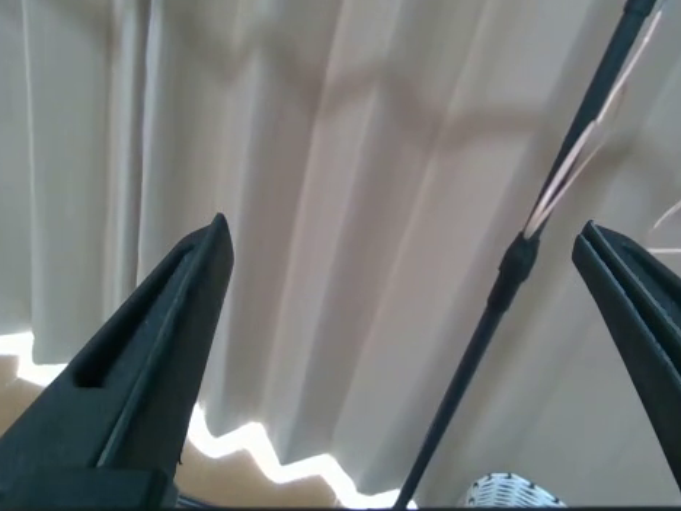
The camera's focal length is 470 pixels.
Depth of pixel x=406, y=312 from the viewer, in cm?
89.1 centimeters
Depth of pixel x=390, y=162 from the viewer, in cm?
77.4 centimeters
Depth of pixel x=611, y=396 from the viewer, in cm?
86.0 centimeters
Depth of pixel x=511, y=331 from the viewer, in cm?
85.5 centimeters
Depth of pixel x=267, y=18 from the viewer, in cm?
70.9 centimeters
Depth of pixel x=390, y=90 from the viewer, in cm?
71.2 centimeters
